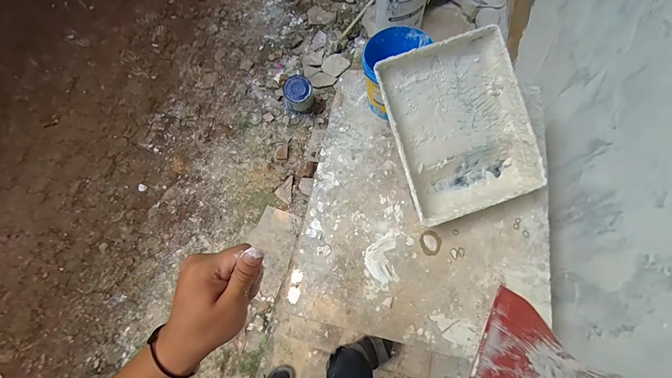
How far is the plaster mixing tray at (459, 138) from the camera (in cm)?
61.1
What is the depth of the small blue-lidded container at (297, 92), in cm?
150.3
